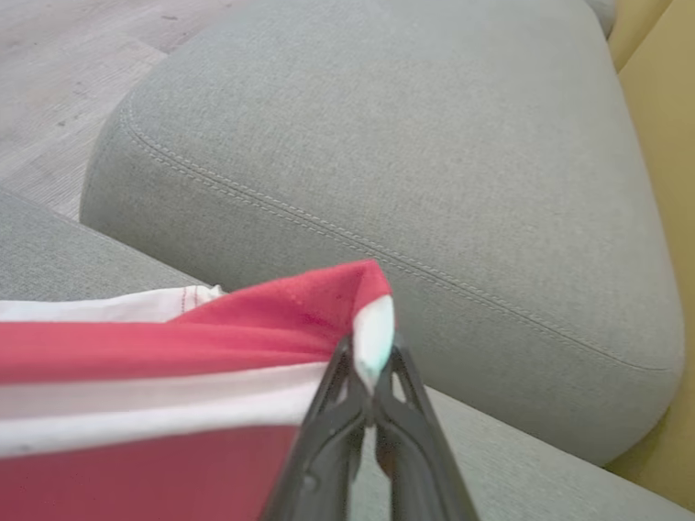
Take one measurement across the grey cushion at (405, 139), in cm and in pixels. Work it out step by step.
Actual size: about 50.5 cm
Endpoints: (192, 40), (670, 264)
Size in pixels = sqrt((670 - 192)^2 + (264 - 40)^2) = 528 px
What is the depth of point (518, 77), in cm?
53.2
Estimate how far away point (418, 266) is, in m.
0.353
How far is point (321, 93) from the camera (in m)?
0.388
